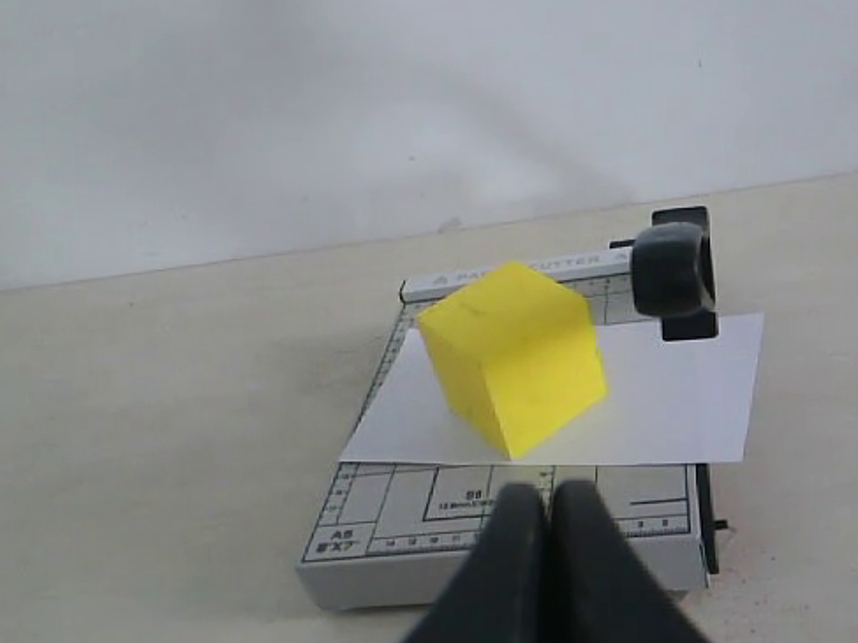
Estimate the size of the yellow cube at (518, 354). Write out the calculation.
True size: about 8.4 cm
Opposite edges: (478, 281), (559, 429)
Size in pixels = sqrt((559 - 478)^2 + (429 - 281)^2) = 169 px
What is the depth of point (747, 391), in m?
0.419
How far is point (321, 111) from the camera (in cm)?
66.0
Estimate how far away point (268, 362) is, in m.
0.611
